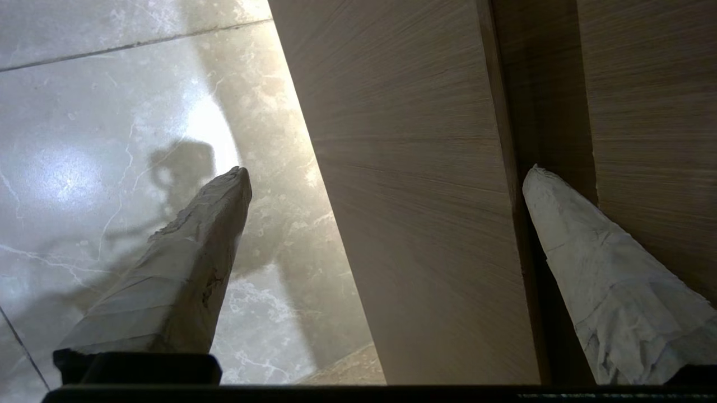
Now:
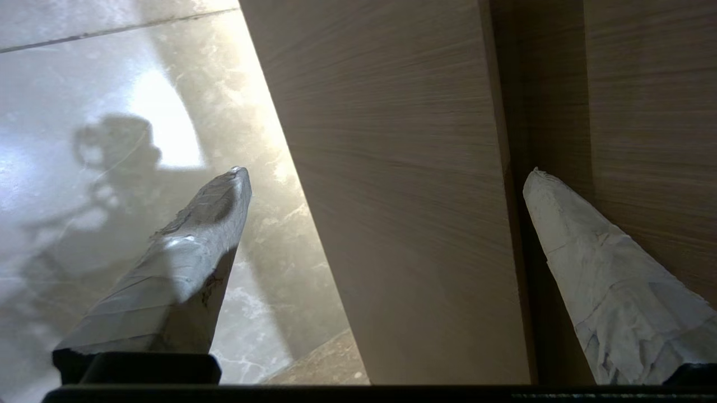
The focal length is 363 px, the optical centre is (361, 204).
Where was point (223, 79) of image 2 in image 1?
[260, 84]
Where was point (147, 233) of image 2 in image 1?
hidden
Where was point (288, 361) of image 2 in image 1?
[312, 369]
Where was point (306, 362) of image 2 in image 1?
[330, 372]
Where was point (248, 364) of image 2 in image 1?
[272, 368]
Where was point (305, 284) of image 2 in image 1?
[332, 290]
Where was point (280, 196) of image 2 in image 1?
[311, 200]
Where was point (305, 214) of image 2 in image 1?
[333, 219]
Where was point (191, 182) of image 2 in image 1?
hidden
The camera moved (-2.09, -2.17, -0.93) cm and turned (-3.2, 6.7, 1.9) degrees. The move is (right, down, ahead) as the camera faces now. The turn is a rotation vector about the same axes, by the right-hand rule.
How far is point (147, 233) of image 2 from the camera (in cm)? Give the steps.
In image 1: hidden, so can't triangulate
Depth by eye ~ 50.0 cm
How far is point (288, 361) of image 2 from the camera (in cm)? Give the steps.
In image 1: (312, 369)
Lens distortion: small
Without the rotation = (312, 369) rotated by (3.2, -6.7, -1.9) degrees = (275, 351)
Disparity in x = 275 - 288 = -13 px
Pixels from centre = 275 - 361 = -86 px
Depth = (focal length * move right - pixels from centre * move ahead) / disparity = (363 * (-2.09) - (-86) * (-0.93)) / (-13) = (-758.67 - 79.98) / (-13) = -838.65 / (-13) = 64.5 cm
